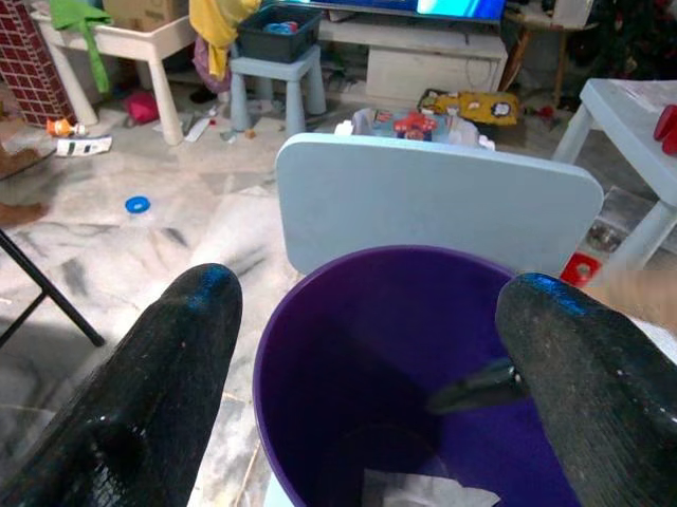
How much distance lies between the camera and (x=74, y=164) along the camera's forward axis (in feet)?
4.897

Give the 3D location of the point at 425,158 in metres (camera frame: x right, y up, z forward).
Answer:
(0.088, 0.096, 0.454)

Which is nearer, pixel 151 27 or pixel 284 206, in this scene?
pixel 284 206

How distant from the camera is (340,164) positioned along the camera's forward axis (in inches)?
18.79

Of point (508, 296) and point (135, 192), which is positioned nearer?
point (508, 296)

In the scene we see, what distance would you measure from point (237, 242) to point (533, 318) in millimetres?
1207

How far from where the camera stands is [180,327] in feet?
0.236

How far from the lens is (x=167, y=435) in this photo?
0.062 m

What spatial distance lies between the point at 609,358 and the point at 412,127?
4.570ft

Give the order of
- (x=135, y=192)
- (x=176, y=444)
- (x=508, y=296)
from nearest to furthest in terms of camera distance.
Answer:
(x=176, y=444), (x=508, y=296), (x=135, y=192)

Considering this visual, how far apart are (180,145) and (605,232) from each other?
1.482 m

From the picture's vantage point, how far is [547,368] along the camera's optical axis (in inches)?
3.22

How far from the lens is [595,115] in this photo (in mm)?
1019

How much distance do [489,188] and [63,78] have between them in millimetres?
1684

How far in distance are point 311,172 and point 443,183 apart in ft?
0.485

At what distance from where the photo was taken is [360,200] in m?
0.499

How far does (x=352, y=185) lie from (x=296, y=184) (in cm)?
6.7

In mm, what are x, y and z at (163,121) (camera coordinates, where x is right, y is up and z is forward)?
(-642, 459, 1538)

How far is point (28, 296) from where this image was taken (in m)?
1.091

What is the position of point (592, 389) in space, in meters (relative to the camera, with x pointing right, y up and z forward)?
(0.040, -0.023, 0.069)

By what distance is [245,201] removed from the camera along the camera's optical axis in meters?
1.375

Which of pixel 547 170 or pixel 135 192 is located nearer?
pixel 547 170

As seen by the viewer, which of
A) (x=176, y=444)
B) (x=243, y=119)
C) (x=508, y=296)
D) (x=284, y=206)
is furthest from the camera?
(x=243, y=119)
